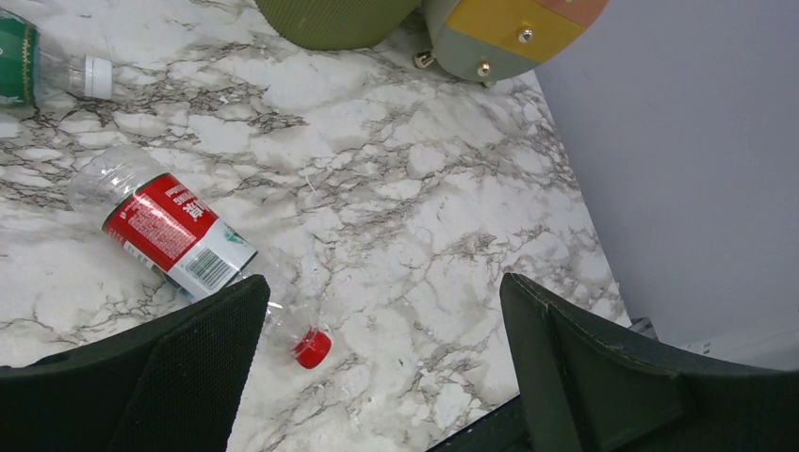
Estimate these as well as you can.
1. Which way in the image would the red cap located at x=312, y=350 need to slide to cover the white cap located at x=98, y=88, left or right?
Left
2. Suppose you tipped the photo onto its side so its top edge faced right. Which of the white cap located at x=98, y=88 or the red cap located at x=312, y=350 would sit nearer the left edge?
The red cap
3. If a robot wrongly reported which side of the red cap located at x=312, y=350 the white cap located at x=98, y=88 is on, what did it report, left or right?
Right
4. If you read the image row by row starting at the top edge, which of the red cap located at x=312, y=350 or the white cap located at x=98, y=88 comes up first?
The white cap
